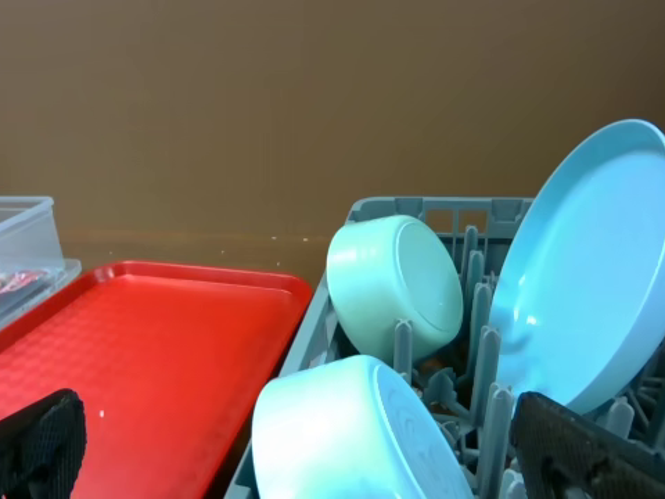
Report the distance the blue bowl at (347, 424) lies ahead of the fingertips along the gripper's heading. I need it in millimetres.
53mm

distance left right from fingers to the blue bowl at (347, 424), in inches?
Right by 0.7in

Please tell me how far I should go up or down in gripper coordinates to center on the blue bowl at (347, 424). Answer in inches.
Down by 2.3in

